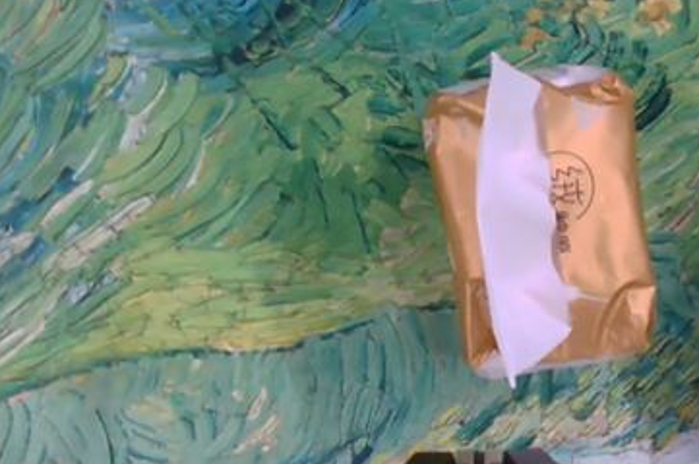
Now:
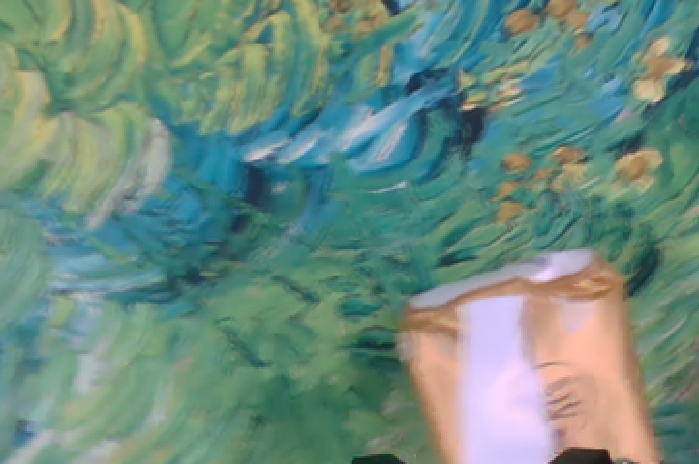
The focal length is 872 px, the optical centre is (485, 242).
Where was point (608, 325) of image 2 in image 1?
[616, 129]
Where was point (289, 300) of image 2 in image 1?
[323, 90]
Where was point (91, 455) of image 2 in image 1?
[127, 209]
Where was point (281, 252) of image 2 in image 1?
[319, 44]
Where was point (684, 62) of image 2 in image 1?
out of view
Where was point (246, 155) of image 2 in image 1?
out of view
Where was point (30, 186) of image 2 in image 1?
out of view
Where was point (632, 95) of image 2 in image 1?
out of view
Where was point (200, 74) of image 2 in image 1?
out of view
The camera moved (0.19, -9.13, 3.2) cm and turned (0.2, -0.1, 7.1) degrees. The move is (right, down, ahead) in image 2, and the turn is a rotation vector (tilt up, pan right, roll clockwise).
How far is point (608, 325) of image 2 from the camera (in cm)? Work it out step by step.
In image 1: (616, 129)
Lens distortion: small
Corrected for the turn = (616, 129) rotated by (-0.2, 0.1, -7.1) degrees = (603, 117)
Shift in y = 117 − 325 = -208 px
Pixels from centre = 117 − 242 = -125 px
Depth = (focal length × move down − pixels from centre × move ahead) / shift = (872 × (-9.13) − (-125) × 3.2) / (-208) = (-7961.36 − (-400)) / (-208) = -7561.36 / (-208) = 36.4 cm
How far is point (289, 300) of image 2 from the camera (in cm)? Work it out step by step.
In image 1: (323, 90)
Lens distortion: small
Corrected for the turn = (323, 90) rotated by (-0.2, 0.1, -7.1) degrees = (307, 114)
Shift in y = 114 − 300 = -186 px
Pixels from centre = 114 − 242 = -128 px
Depth = (focal length × move down − pixels from centre × move ahead) / shift = (872 × (-9.13) − (-128) × 3.2) / (-186) = (-7961.36 − (-409.6)) / (-186) = -7551.76 / (-186) = 40.6 cm
